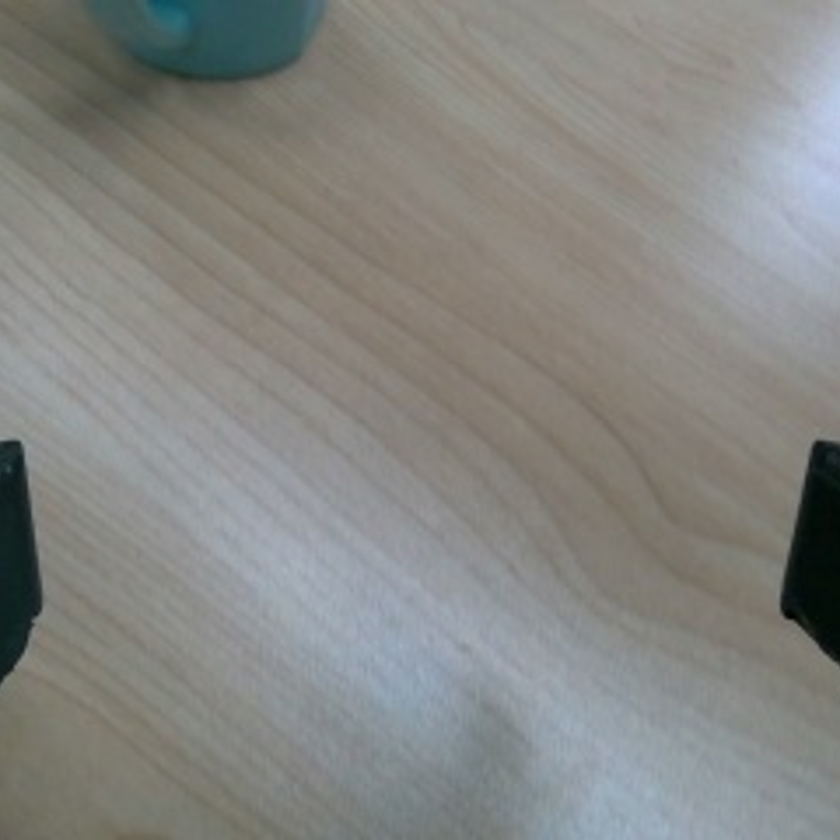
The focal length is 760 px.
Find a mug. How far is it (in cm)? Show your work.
Pixel: (211, 40)
Edges: (113, 38), (309, 38)
Size in the image = 309 - 113 = 196 px
Actual size ≈ 5.6 cm
Distance = focal length · actual size / size in the image = 760 · 5.6 / 196 = 21.7 cm
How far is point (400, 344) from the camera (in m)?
0.184
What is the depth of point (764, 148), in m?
0.234
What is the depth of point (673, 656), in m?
0.154
